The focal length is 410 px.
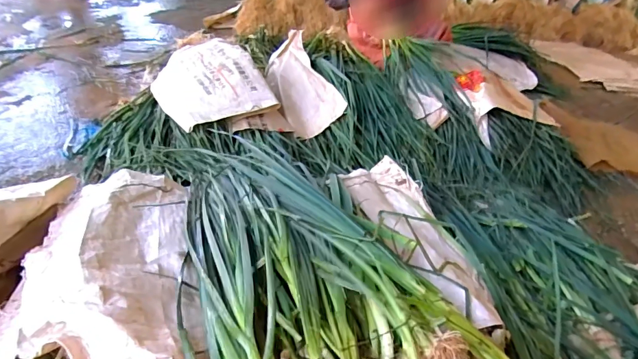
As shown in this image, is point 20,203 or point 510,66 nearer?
point 20,203

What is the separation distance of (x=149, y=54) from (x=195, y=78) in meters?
1.389

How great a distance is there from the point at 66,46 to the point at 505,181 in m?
2.515

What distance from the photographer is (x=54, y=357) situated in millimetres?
543

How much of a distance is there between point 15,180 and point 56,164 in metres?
0.130

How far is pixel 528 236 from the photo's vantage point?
105.0 centimetres

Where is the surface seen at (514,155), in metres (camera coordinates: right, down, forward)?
(0.685, -0.083, 1.451)

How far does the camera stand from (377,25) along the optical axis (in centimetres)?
204.0

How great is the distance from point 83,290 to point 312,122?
0.957 metres

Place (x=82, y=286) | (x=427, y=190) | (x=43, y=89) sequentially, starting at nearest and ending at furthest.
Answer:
1. (x=82, y=286)
2. (x=427, y=190)
3. (x=43, y=89)

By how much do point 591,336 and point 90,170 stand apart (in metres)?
1.372

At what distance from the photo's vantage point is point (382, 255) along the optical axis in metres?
0.671

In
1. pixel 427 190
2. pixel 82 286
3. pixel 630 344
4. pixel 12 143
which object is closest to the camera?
pixel 82 286

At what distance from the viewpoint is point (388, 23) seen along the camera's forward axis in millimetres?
2009

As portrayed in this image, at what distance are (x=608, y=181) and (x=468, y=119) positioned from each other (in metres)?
0.561

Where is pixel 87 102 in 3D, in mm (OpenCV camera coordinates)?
(-1042, -347, 1860)

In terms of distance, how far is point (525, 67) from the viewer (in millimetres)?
2222

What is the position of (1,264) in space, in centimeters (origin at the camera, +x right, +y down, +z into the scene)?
(-56.5, 15.0, 73.4)

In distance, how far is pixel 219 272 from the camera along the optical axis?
24.95 inches

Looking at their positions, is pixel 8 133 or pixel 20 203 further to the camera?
pixel 8 133

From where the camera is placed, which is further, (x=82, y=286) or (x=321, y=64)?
(x=321, y=64)

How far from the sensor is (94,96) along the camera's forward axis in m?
1.899

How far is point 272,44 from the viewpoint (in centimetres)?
223.5
